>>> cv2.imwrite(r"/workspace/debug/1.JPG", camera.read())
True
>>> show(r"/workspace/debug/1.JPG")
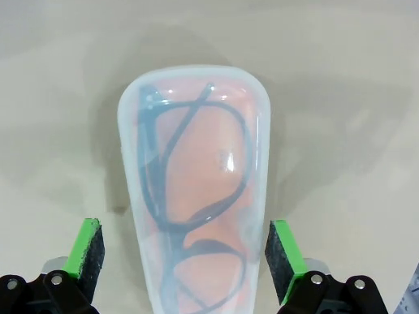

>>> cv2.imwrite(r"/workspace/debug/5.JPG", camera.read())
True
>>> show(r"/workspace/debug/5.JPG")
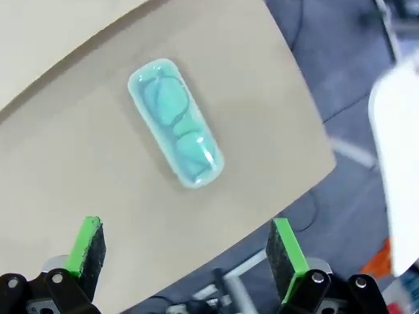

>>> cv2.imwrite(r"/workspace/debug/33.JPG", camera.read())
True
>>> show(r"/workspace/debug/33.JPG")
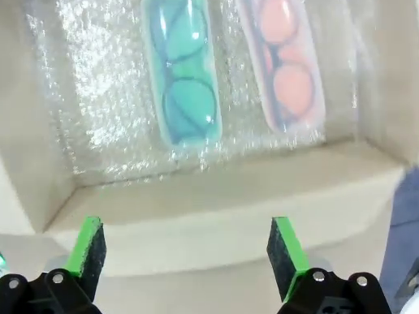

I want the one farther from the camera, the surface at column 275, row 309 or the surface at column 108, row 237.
surface at column 275, row 309
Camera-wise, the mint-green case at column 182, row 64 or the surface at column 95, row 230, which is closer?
surface at column 95, row 230
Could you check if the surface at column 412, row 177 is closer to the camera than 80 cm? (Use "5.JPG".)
Yes.
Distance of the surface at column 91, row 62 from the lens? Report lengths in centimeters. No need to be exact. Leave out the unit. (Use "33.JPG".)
27
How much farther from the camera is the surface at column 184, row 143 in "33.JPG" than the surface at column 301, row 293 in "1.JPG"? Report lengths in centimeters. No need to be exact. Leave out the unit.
20
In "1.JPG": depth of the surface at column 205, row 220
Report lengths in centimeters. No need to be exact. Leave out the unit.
14
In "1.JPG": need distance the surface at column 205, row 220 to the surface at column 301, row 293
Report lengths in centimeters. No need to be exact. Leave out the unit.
7
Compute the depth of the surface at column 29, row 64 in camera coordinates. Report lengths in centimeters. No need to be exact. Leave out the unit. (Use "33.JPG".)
25
